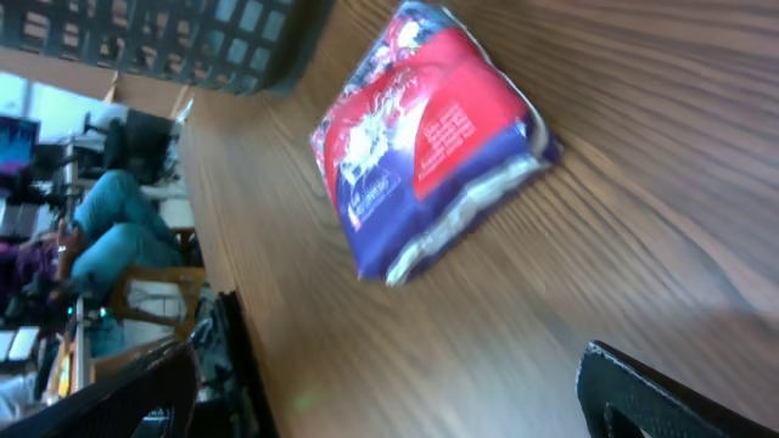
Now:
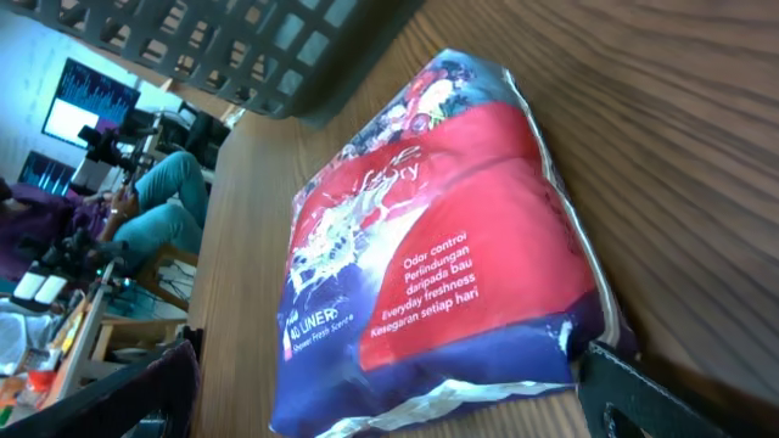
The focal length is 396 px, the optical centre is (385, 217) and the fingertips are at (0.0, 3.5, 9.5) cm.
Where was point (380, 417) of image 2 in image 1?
[431, 237]
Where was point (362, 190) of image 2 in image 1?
[377, 107]
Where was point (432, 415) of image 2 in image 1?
[461, 226]
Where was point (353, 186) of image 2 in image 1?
[367, 108]
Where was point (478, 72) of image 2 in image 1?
[431, 12]
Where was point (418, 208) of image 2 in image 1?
[424, 100]
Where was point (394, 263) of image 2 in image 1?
[419, 136]
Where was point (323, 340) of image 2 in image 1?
[383, 201]
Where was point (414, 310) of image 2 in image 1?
[441, 154]
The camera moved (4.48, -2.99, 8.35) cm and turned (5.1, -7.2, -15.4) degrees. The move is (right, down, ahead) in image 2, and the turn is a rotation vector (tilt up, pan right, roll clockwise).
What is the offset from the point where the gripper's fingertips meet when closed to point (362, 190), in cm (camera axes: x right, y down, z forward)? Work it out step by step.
Match in image 1: (377, 107)
Lens distortion: small
Corrected for the turn = (377, 107) rotated by (-5.1, 7.2, 15.4) degrees = (451, 151)
Disparity in x = 451 - 362 = 89 px
Pixels from centre = 451 - 385 = 66 px
Depth = (focal length * move right - pixels from centre * move ahead) / disparity = (396 * 4.48 - 66 * 8.35) / 89 = (1774.08 - 551.1) / 89 = 1222.98 / 89 = 13.7 cm
Right of the camera = (x - centre x) * depth / focal length = (362 - 385) * 13.7 / 396 = -0.8 cm
Down from the camera = (y - centre y) * depth / focal length = (190 - 217) * 13.7 / 396 = -0.9 cm
From the fingertips = (right, down, depth) - fingertips = (-0.8, -0.9, 13.7) - (0.0, 3.5, 9.5) = (-0.8, -4.4, 4.2) cm
Would the fingertips close on that exact spot? no
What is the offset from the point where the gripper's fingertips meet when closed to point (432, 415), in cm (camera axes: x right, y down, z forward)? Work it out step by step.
Match in image 1: (461, 226)
Lens distortion: small
Corrected for the turn = (461, 226) rotated by (-5.1, 7.2, 15.4) degrees = (504, 289)
Disparity in y = 289 - 415 = -126 px
Pixels from centre = 289 - 217 = 72 px
Depth = (focal length * move down - pixels from centre * move ahead) / disparity = (396 * (-2.99) - 72 * 8.35) / (-126) = (-1184.04 - 601.2) / (-126) = -1785.24 / (-126) = 14.2 cm
Right of the camera = (x - centre x) * depth / focal length = (432 - 385) * 14.2 / 396 = 1.7 cm
Down from the camera = (y - centre y) * depth / focal length = (415 - 217) * 14.2 / 396 = 7.1 cm
From the fingertips = (right, down, depth) - fingertips = (1.7, 7.1, 14.2) - (0.0, 3.5, 9.5) = (1.7, 3.6, 4.7) cm
Would the fingertips close on that exact spot? no
